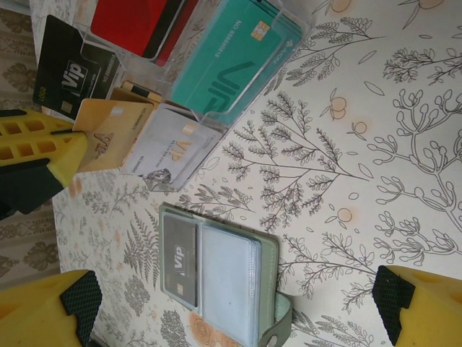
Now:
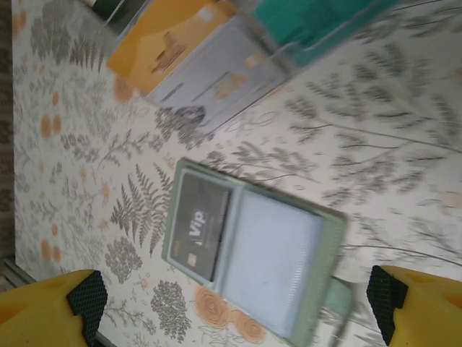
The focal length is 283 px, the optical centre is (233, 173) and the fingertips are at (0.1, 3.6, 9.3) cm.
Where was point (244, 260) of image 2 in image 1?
[214, 285]
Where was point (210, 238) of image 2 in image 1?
[189, 268]
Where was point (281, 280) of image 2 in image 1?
[240, 299]
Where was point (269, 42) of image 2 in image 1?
[195, 114]
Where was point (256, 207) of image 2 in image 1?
[214, 238]
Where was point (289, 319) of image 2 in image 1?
[252, 334]
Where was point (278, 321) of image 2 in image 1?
[244, 336]
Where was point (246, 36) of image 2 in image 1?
[176, 114]
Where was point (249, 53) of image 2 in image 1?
[183, 125]
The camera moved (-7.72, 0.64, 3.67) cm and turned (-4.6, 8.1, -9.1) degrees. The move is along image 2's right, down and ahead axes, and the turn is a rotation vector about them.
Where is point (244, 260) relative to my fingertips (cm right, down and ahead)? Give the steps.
Match in image 1: (214, 285)
Lens distortion: small
Without the rotation = (214, 285) rotated by (4.6, -8.1, 9.1) degrees = (159, 254)
Shift in x = 159 − 244 = -85 px
Pixels from centre = 159 − 233 = -74 px
Depth = (focal length × move right − pixels from centre × move ahead) ÷ shift = (283 × (-7.72) − (-74) × 3.67) ÷ (-85) = (-2184.76 − (-271.58)) ÷ (-85) = -1913.18 ÷ (-85) = 22.5 cm
Right of the camera = (x − centre x) × depth ÷ focal length = (244 − 233) × 22.5 ÷ 283 = 0.9 cm
Down from the camera = (y − centre y) × depth ÷ focal length = (260 − 173) × 22.5 ÷ 283 = 6.9 cm
Offset = (right, down, depth) − fingertips = (0.9, 6.9, 22.5) − (0.1, 3.6, 9.3) = (0.8, 3.3, 13.2) cm
Between the fingers? no
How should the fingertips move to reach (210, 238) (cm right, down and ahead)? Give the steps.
Match in image 1: (189, 268)
Lens distortion: small
Without the rotation = (189, 268) rotated by (4.6, -8.1, 9.1) degrees = (135, 235)
Shift in x = 135 − 210 = -75 px
Pixels from centre = 135 − 233 = -98 px
Depth = (focal length × move right − pixels from centre × move ahead) ÷ shift = (283 × (-7.72) − (-98) × 3.67) ÷ (-75) = (-2184.76 − (-359.66)) ÷ (-75) = -1825.1 ÷ (-75) = 24.3 cm
Right of the camera = (x − centre x) × depth ÷ focal length = (210 − 233) × 24.3 ÷ 283 = -2.0 cm
Down from the camera = (y − centre y) × depth ÷ focal length = (238 − 173) × 24.3 ÷ 283 = 5.6 cm
Offset = (right, down, depth) − fingertips = (-2.0, 5.6, 24.3) − (0.1, 3.6, 9.3) = (-2.1, 2.0, 15.0) cm
Between the fingers? no
